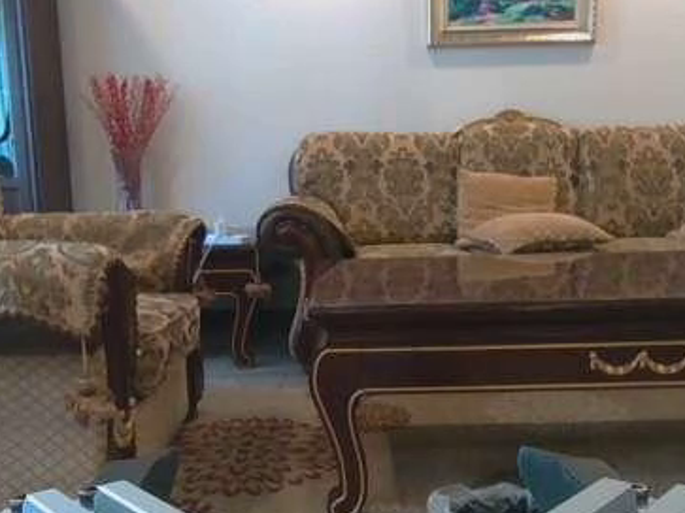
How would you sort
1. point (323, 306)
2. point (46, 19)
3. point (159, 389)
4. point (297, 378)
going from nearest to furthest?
1. point (323, 306)
2. point (159, 389)
3. point (297, 378)
4. point (46, 19)

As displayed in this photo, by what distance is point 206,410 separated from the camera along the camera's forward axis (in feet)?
8.142

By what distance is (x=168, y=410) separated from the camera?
2037 millimetres

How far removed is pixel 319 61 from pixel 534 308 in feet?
7.785

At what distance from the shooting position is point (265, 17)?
3632 millimetres

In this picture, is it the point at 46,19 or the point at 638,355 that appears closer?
the point at 638,355

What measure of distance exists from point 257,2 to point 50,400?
104.08 inches

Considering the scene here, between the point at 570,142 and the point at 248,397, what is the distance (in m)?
1.914

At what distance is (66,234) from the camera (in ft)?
7.166

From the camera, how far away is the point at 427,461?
202.8cm

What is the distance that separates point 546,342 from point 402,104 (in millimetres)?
2256

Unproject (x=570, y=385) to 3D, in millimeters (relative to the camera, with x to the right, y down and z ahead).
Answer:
(506, 289, 1663)

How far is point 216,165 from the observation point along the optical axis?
370.4 cm

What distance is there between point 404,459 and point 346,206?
1.565 m

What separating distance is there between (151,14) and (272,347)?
1730 millimetres

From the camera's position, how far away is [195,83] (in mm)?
3661

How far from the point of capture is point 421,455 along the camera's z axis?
2.075m

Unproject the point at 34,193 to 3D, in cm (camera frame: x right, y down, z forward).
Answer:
(-138.9, -28.4, 331.2)

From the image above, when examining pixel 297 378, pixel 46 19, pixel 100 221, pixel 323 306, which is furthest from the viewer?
pixel 46 19

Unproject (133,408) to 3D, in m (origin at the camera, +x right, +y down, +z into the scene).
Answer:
(-0.457, 0.332, 1.591)

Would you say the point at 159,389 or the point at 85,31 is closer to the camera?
the point at 159,389

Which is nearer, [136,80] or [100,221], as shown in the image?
[100,221]

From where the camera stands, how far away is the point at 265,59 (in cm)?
365.5
